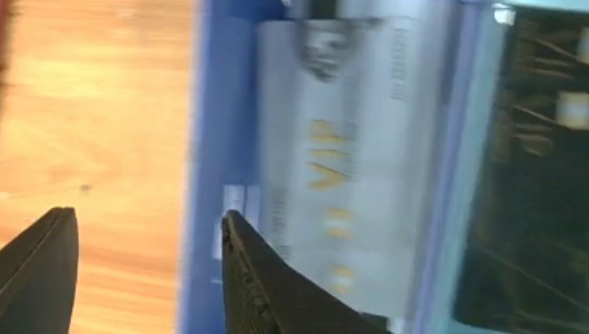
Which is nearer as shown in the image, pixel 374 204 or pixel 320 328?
pixel 320 328

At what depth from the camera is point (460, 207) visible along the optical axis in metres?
0.253

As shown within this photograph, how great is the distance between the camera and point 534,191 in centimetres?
24.7

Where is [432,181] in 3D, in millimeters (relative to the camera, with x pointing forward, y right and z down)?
(250, 47, 5)

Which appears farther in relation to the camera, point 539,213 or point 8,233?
point 8,233

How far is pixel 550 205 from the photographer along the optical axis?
9.73 inches

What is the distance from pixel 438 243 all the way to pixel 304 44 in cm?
8.6

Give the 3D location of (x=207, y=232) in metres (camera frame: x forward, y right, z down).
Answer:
(0.215, -0.028, 0.021)

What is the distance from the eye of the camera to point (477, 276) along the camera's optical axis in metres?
0.259

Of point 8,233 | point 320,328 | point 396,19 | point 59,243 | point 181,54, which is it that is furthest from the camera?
point 8,233

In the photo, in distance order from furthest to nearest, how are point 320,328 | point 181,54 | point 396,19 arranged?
point 181,54
point 396,19
point 320,328

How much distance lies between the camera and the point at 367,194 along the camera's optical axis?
0.843 feet

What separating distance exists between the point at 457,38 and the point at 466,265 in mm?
82

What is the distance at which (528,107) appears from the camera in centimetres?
24.0

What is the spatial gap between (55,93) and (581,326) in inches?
8.66

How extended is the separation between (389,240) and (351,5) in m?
0.086

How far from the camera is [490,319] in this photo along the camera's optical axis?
0.263 metres

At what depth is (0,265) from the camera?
10.1cm

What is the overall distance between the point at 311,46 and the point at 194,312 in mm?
102

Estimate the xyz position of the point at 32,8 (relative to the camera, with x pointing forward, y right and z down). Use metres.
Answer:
(0.271, -0.111, -0.068)

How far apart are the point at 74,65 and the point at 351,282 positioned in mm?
143

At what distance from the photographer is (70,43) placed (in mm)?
273
